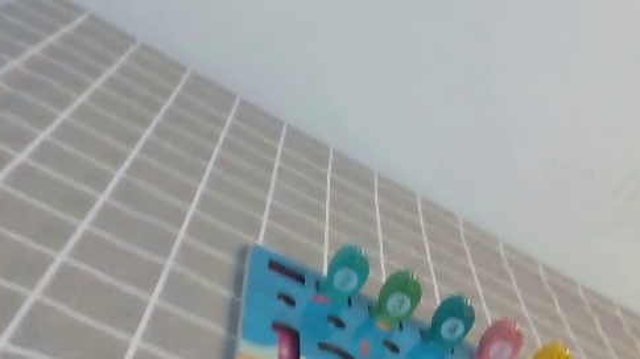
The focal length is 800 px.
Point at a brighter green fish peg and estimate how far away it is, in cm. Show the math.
Pixel: (399, 297)
Endpoints: (380, 325), (414, 274)
Size in the image = sqrt((414 - 380)^2 + (325 - 274)^2) = 61 px
Real size ≈ 3.9 cm
Depth = focal length * real size / size in the image = 800 * 3.9 / 61 = 51.1 cm
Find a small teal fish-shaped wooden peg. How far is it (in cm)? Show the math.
Pixel: (346, 275)
Endpoints: (332, 302), (360, 247)
Size in the image = sqrt((360 - 332)^2 + (302 - 247)^2) = 62 px
Real size ≈ 3.8 cm
Depth = focal length * real size / size in the image = 800 * 3.8 / 62 = 49.0 cm
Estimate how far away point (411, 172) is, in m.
0.784
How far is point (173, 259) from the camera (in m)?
0.444
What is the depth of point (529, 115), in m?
0.756
